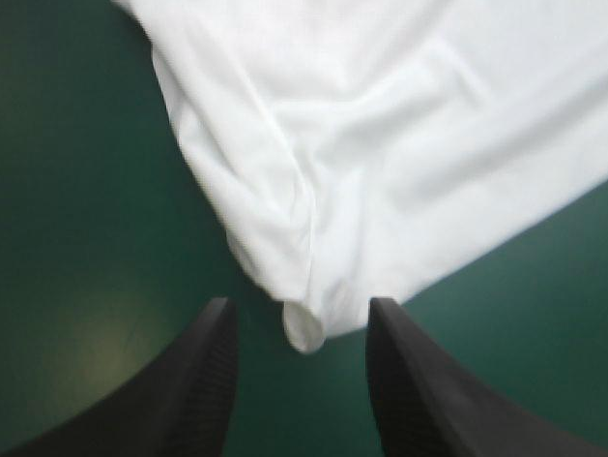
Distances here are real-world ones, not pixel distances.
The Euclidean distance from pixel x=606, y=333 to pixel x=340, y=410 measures 16.4cm.
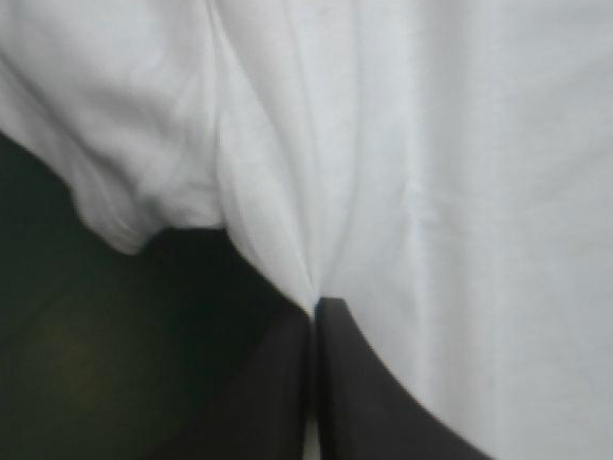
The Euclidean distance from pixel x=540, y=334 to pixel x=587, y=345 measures 1.9cm.
